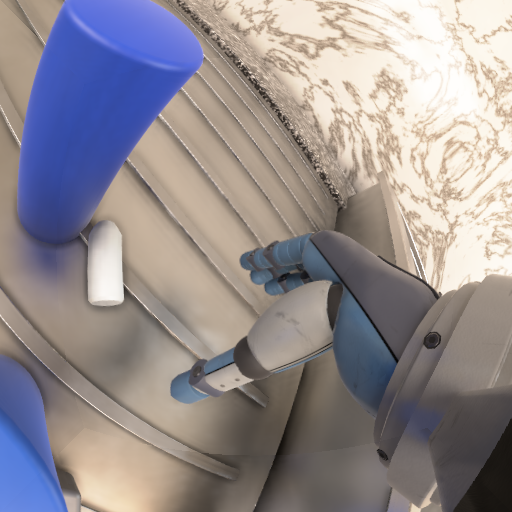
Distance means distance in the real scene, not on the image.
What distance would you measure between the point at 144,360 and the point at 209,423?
0.248 feet

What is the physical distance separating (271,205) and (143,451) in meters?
0.326

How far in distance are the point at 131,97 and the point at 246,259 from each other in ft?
0.414

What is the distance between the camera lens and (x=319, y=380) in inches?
10.68

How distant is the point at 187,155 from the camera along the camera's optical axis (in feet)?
0.851

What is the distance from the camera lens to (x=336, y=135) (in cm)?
70.0

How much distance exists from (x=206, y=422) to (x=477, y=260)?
1.071 m

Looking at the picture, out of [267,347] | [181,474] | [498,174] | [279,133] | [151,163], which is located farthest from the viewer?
[498,174]

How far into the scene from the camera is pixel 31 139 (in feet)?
0.214

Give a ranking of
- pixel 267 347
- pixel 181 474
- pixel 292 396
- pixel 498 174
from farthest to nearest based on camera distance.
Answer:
pixel 498 174
pixel 292 396
pixel 181 474
pixel 267 347

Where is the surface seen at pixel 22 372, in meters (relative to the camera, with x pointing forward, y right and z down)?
(0.075, -0.111, 0.055)

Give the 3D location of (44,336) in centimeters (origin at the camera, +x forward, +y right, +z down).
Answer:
(11.0, -12.7, 4.8)

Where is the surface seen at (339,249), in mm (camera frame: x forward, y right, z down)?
(95, 32, -3)

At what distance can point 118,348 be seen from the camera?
0.145 m

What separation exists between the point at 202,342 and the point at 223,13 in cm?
91.5

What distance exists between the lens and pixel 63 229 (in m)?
0.121

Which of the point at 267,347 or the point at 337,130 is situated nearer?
the point at 267,347

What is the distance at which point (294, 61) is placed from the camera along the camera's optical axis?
597mm

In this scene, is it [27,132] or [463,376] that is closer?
[463,376]

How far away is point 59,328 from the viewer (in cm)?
11.9

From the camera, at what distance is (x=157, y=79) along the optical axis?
6.0 centimetres

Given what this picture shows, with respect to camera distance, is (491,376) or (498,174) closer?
(491,376)

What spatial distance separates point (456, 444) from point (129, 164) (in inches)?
9.58
